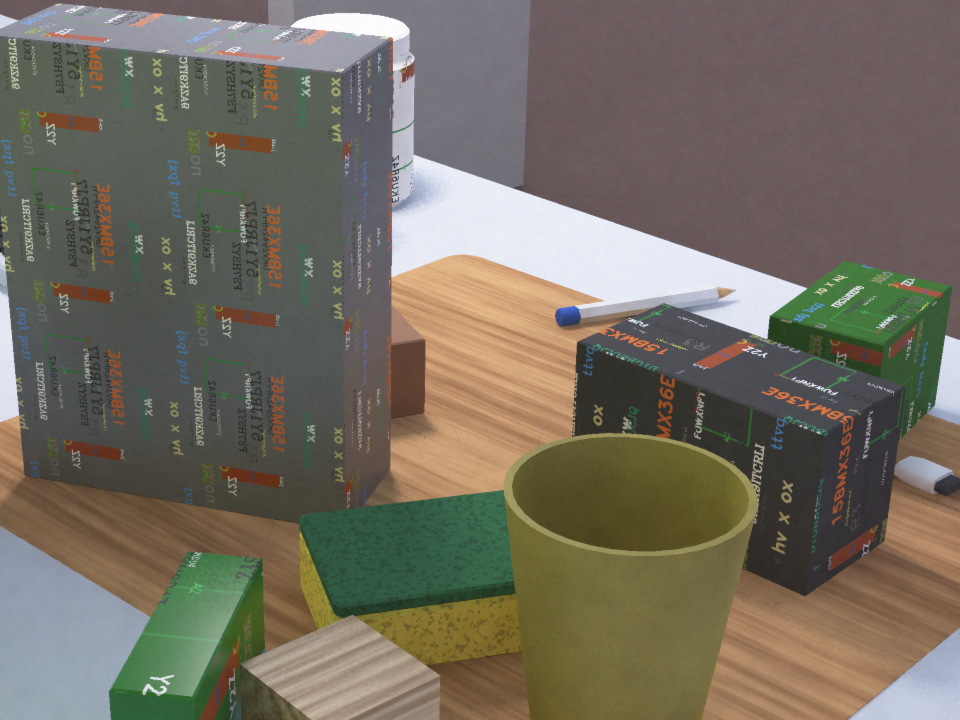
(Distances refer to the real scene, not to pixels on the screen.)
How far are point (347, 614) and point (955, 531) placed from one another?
0.29 meters

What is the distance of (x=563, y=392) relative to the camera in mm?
911

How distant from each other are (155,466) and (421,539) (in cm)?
15.1

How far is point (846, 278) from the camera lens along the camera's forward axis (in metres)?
0.89

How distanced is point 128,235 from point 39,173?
4.6 centimetres

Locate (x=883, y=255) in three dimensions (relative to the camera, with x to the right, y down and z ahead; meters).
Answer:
(0.703, -0.182, 3.079)

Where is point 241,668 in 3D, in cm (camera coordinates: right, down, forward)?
(-8.1, 10.4, 59.8)

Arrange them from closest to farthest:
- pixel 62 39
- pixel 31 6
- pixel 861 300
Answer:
pixel 62 39
pixel 861 300
pixel 31 6

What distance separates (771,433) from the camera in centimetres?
72.3

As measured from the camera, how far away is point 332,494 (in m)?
0.77

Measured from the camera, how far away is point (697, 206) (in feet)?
10.78

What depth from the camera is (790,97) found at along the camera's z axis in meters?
3.97

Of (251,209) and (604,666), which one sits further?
(251,209)

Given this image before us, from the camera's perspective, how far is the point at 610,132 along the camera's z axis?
369.5cm

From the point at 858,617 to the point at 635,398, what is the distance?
0.13 meters

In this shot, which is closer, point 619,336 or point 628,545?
point 628,545

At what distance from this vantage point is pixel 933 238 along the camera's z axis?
3.16 m

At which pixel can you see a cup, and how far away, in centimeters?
(623,602), 58.2 centimeters

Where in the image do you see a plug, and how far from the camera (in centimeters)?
[927, 476], 81.9 centimeters
